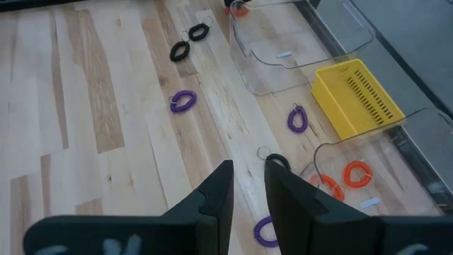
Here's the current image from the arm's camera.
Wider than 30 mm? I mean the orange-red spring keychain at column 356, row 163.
Yes

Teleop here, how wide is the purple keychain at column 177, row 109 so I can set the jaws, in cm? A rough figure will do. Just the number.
5

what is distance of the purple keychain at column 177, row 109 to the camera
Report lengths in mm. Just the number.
437

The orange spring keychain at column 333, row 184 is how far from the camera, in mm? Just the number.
400

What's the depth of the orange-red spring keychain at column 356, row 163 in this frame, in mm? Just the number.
420

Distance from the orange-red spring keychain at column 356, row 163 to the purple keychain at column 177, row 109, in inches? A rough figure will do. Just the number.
14

